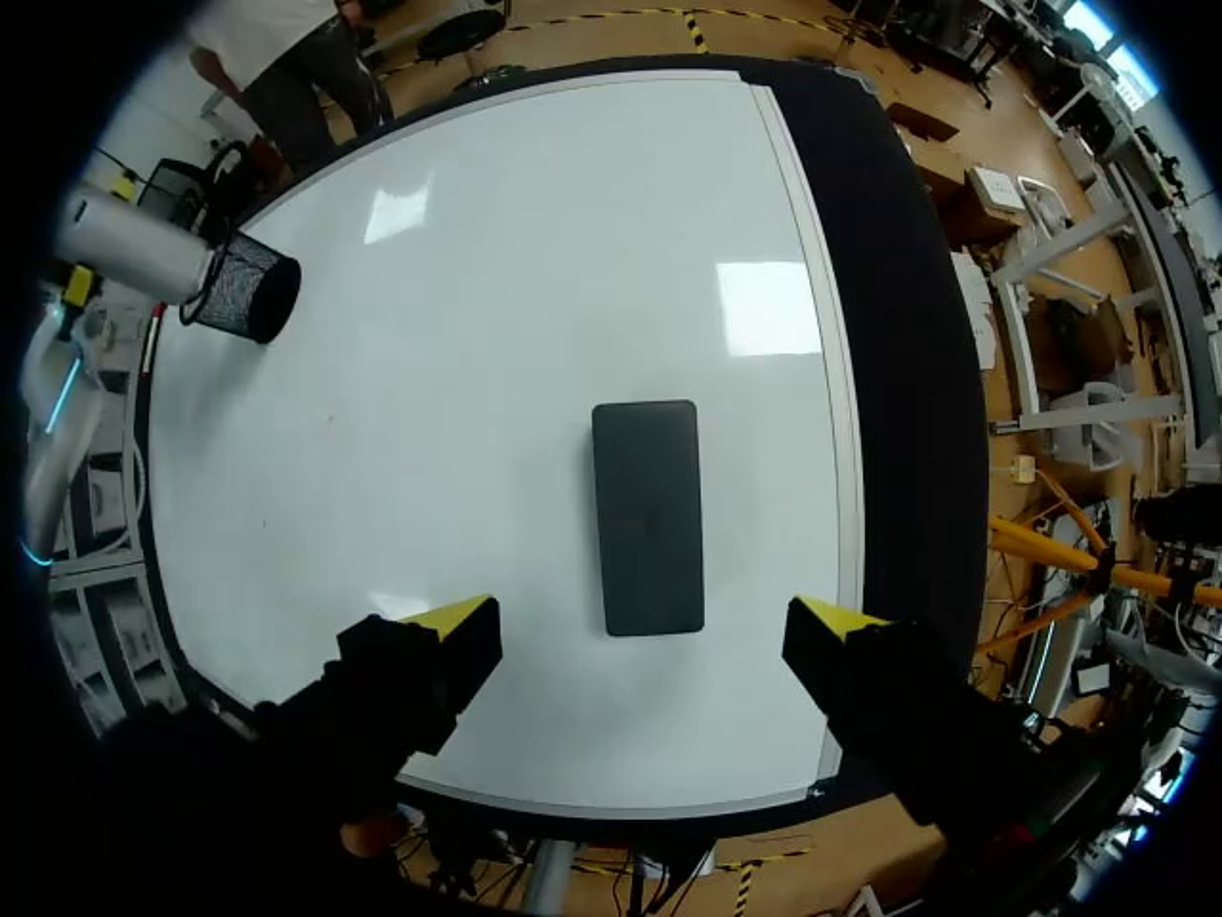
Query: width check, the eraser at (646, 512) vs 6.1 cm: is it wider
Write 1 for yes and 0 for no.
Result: 0
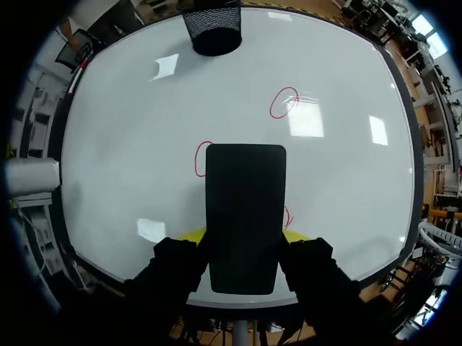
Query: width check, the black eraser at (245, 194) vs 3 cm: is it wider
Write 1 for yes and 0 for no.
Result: 1
